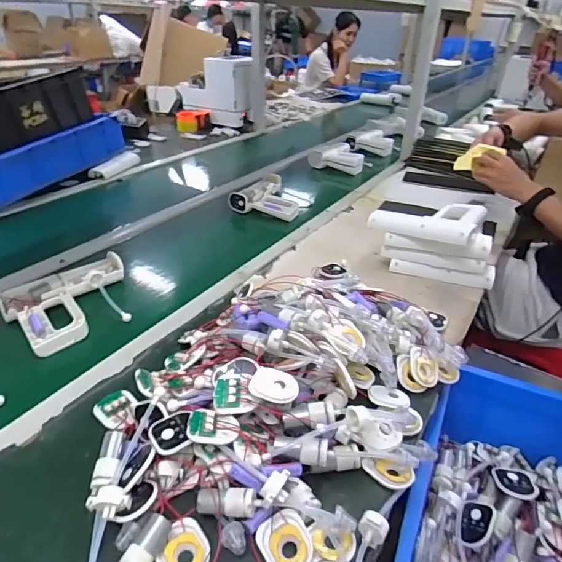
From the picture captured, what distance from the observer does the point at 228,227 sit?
3.928ft

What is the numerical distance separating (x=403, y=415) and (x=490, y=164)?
73.9 cm

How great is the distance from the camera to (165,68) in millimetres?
2520

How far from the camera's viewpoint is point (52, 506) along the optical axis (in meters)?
0.449

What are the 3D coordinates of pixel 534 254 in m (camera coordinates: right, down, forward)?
(0.686, -0.072, 1.152)

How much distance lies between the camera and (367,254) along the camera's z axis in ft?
3.226

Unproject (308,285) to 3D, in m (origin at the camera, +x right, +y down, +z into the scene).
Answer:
(0.045, 0.008, 0.708)

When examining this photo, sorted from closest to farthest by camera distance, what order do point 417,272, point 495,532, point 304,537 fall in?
point 304,537
point 495,532
point 417,272

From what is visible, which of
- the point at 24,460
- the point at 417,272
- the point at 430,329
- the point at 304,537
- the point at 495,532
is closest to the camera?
the point at 304,537

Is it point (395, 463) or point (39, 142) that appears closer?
point (395, 463)

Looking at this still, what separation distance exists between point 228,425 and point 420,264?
0.557 meters

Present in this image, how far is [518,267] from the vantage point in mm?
1163

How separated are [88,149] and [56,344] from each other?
0.888 m

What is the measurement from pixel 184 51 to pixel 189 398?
2.512 m

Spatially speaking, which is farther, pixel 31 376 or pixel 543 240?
pixel 543 240

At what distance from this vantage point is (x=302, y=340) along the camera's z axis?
581mm

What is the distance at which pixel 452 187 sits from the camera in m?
1.277

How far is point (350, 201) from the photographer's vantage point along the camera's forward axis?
1.226 metres

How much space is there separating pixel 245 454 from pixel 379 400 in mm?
211

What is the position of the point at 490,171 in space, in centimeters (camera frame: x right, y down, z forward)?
(49.6, -25.9, 100.7)

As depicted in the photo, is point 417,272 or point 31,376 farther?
point 417,272

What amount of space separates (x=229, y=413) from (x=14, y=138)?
1.068 meters

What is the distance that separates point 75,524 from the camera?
0.437 m
